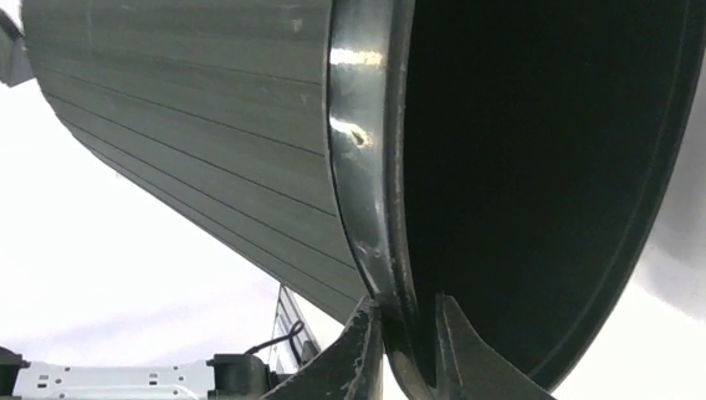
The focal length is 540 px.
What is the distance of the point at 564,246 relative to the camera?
226mm

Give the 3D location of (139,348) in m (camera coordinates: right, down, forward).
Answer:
(-0.366, 0.257, 0.946)

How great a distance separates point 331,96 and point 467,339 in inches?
2.30

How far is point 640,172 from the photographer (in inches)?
8.68

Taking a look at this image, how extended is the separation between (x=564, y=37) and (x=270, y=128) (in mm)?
154

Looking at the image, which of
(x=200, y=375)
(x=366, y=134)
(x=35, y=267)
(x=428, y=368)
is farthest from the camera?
(x=35, y=267)

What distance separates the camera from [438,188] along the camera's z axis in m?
0.252

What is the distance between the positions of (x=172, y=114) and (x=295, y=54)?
75 mm

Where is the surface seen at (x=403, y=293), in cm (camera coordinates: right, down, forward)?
(1.2, 2.2, 12.5)

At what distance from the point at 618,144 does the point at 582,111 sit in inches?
0.87

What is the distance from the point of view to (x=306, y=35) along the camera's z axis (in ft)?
0.397

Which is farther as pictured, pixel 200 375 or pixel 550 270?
pixel 200 375

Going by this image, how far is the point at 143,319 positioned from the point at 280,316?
0.744ft

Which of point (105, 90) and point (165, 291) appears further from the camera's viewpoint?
point (165, 291)

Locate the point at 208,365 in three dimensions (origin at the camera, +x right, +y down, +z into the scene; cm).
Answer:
(-17.6, 20.4, 66.2)

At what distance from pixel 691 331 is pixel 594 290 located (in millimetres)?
74

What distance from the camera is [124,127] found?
220 mm

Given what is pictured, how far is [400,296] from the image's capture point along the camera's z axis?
12.5cm

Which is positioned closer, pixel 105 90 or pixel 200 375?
pixel 105 90

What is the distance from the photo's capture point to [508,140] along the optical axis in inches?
9.78

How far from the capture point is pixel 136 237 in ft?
2.956

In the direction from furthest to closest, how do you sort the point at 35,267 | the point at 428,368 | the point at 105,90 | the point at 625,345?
1. the point at 35,267
2. the point at 625,345
3. the point at 105,90
4. the point at 428,368

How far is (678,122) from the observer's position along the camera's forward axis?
21.5cm
